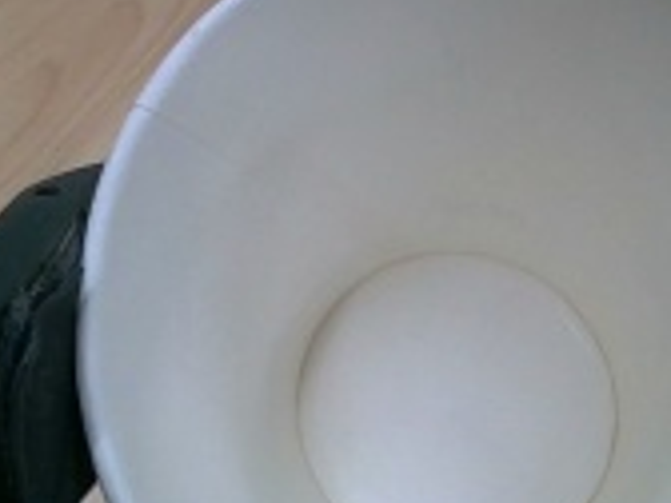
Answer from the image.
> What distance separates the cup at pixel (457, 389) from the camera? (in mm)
Approx. 111 mm
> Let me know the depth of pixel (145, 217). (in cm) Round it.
Approx. 9 cm
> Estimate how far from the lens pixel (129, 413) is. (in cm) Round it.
Approx. 8 cm
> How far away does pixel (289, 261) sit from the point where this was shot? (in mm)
Approx. 105 mm
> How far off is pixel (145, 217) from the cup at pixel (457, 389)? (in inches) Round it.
Approx. 2 in
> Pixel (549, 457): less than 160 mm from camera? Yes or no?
Yes
